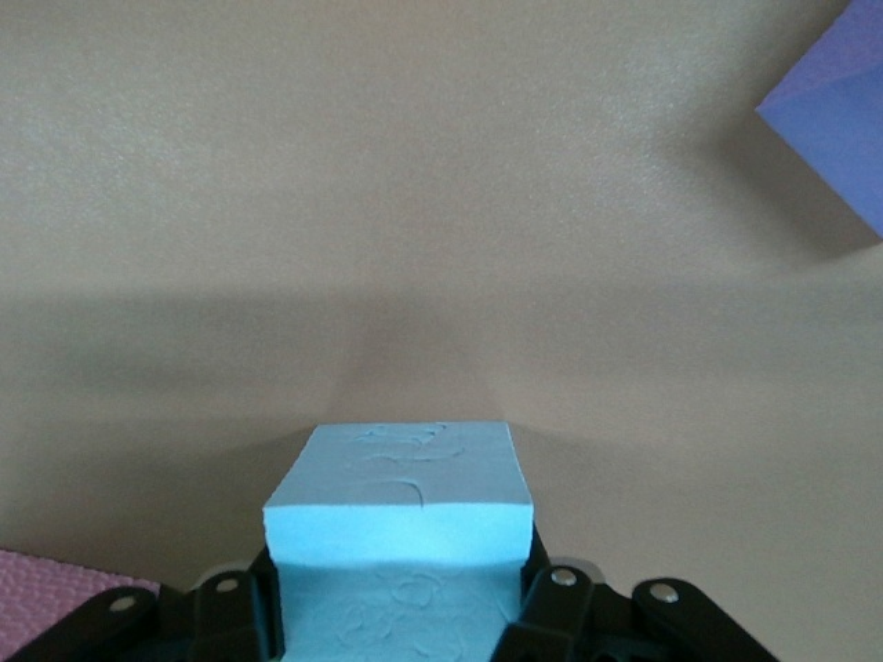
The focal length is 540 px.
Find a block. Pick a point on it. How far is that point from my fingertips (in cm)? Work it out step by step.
Where the fingertips would meet: at (409, 527), depth ~ 16.4 cm
Block: at (400, 523), depth ~ 11.5 cm
Forward = object depth - fingertip depth = 11.5 - 16.4 = -4.9 cm
Right of the fingertips ~ 0.1 cm
Down from the fingertips ~ -1.9 cm
Distance = sqrt(forward**2 + right**2 + down**2) = sqrt((-4.9)**2 + 0.1**2 + (-1.9)**2) = 5.3 cm
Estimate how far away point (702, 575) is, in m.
0.185
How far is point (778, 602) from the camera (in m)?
0.187
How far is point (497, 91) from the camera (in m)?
0.155
